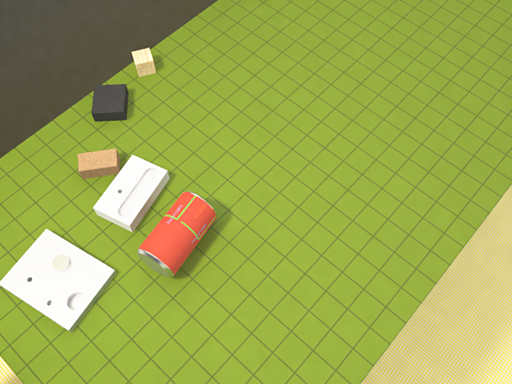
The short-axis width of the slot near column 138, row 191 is 2.3 centimetres.
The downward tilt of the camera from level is 61 deg.
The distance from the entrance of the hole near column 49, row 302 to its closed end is 0.8 centimetres.
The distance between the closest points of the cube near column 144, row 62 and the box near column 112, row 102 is 4.2 centimetres.
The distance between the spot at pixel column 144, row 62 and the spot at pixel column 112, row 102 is 10.2 centimetres.
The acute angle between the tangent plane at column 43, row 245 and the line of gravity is 90 deg.
